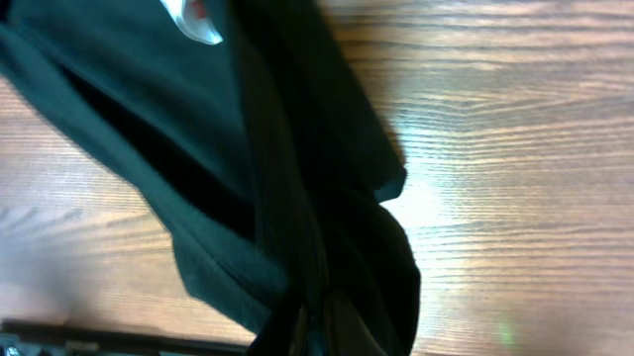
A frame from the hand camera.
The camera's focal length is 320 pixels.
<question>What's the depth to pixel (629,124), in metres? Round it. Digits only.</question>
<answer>0.18</answer>
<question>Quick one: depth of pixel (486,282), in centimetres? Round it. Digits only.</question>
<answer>26</answer>
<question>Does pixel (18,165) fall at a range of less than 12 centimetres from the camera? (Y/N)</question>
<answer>N</answer>
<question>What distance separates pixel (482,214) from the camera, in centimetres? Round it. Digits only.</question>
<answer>22</answer>
